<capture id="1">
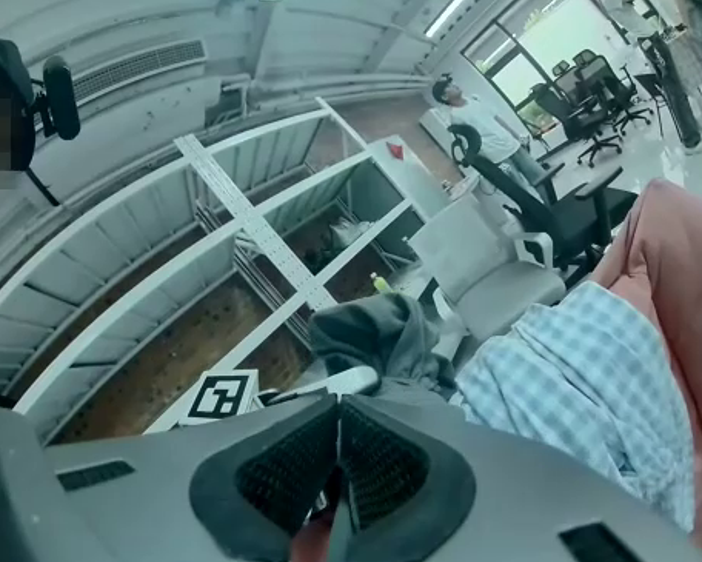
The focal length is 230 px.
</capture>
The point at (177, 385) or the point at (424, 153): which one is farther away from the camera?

point at (424, 153)

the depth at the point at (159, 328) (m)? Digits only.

1.16

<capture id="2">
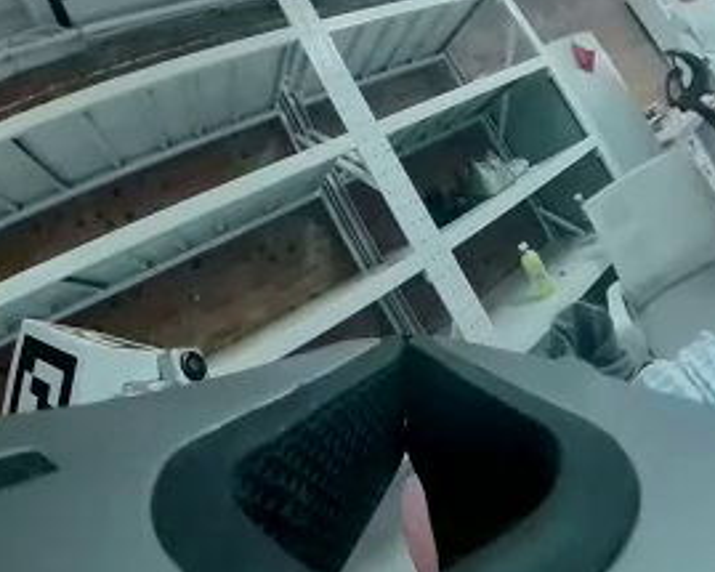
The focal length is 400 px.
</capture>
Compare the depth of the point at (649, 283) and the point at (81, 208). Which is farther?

point at (81, 208)

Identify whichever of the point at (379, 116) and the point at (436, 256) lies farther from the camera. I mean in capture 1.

point at (379, 116)

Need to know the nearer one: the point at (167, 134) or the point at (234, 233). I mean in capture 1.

point at (234, 233)

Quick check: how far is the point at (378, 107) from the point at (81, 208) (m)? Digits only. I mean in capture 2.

1.51

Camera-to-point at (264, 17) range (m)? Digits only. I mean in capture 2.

1.84

